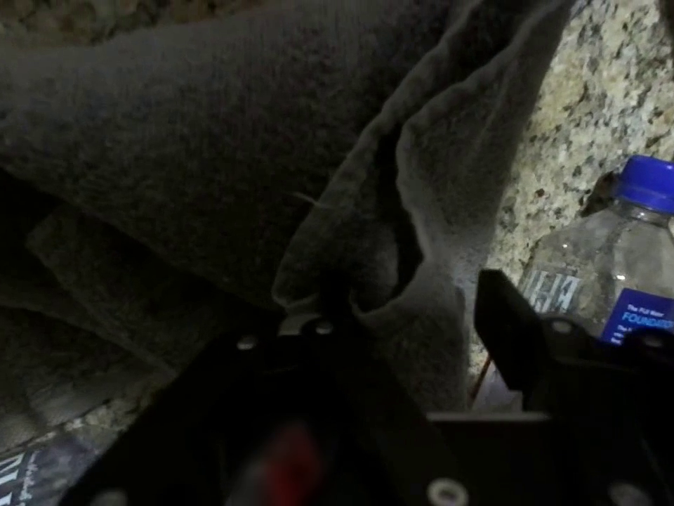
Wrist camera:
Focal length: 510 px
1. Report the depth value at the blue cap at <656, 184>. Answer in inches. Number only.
9.6
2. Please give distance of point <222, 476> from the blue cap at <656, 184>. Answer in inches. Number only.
9.2
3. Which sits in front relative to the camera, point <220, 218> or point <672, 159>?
point <220, 218>
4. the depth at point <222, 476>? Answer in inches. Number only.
3.9
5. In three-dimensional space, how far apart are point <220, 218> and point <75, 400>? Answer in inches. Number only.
5.0
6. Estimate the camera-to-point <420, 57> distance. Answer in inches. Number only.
6.2
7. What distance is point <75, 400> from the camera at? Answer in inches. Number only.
8.8
